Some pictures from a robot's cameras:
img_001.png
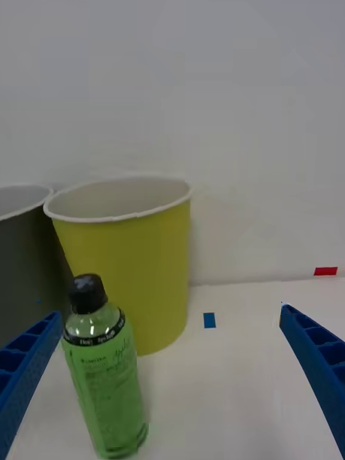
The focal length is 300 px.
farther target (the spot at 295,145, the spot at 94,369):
the spot at 295,145
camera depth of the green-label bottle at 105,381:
0.26m
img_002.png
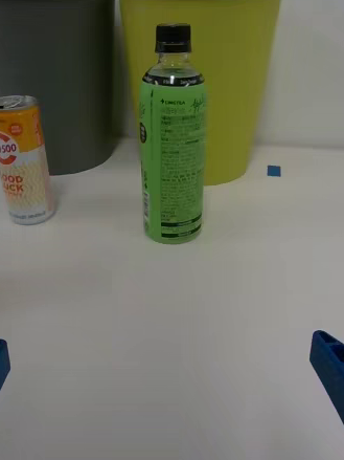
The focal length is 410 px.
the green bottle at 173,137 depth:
0.37m
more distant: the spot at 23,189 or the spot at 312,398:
the spot at 23,189
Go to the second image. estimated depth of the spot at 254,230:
0.46m
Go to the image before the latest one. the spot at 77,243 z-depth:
0.35m
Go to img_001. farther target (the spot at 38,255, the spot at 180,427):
the spot at 38,255
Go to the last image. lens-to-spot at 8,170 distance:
0.43m
